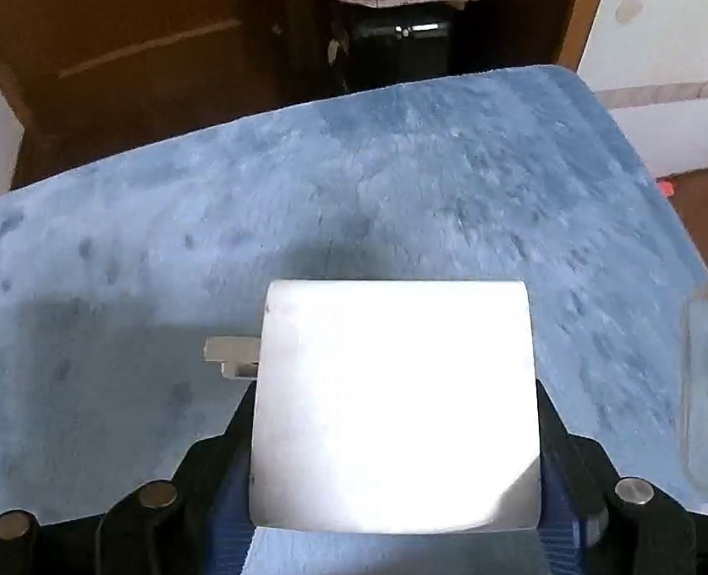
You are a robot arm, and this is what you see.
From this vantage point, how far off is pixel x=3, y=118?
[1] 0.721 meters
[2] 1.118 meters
2
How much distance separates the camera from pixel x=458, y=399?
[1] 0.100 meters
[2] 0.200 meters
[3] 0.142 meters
1
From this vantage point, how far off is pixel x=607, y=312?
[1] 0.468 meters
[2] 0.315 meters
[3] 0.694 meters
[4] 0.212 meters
2
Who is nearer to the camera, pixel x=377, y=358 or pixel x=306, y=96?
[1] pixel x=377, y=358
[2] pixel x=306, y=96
1
